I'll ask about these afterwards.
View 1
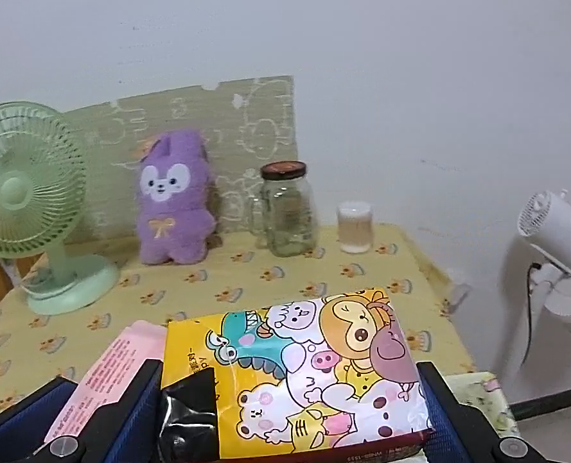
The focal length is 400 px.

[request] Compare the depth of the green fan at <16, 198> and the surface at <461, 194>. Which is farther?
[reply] the surface at <461, 194>
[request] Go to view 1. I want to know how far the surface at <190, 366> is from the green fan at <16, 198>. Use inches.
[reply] 17.8 in
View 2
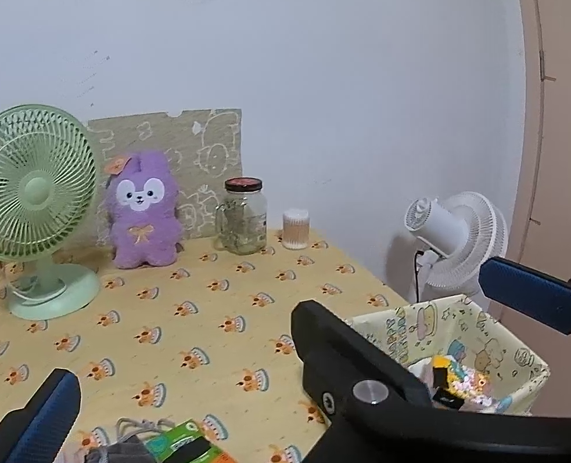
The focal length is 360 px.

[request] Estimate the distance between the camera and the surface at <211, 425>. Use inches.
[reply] 12.2 in
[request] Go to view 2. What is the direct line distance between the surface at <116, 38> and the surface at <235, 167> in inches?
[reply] 14.7 in
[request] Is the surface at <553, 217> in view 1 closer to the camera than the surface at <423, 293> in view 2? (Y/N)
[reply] Y
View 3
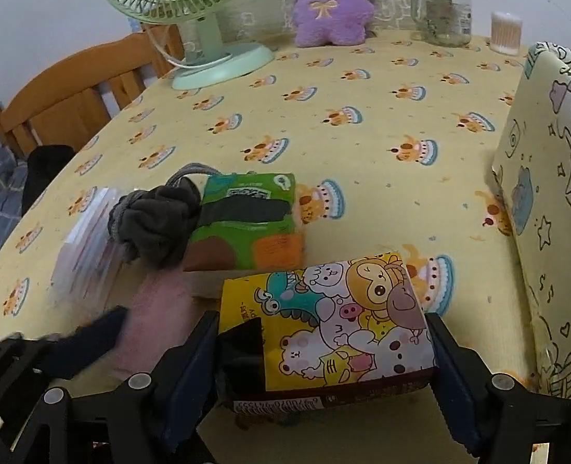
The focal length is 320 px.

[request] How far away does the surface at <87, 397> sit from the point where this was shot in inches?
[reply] 2.8 in
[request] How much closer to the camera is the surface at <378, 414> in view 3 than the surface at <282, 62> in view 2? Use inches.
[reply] 24.1 in
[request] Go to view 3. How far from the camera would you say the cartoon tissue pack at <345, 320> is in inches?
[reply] 4.0 in
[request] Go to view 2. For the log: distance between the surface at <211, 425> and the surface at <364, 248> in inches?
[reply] 28.9 in
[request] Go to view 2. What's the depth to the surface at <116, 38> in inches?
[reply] 22.3 in
